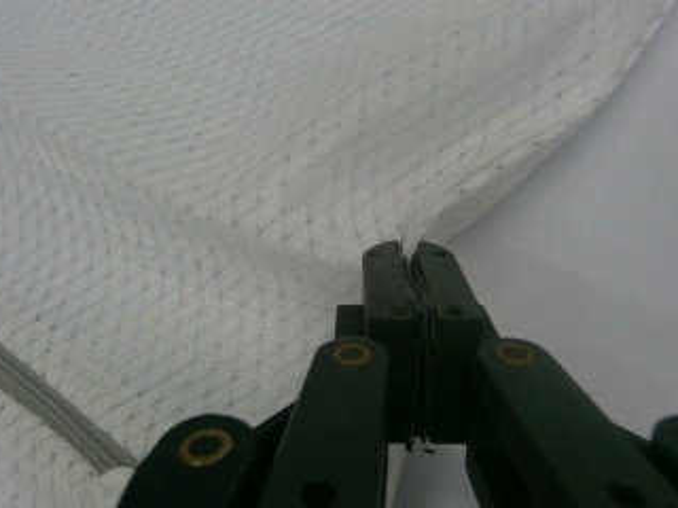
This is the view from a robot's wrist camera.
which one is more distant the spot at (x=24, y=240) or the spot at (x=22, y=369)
spot at (x=24, y=240)
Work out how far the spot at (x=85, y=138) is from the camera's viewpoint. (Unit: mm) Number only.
163
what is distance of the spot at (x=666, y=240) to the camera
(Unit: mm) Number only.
121
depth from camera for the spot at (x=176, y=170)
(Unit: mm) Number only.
147
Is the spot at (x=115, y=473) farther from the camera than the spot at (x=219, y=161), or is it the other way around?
spot at (x=219, y=161)
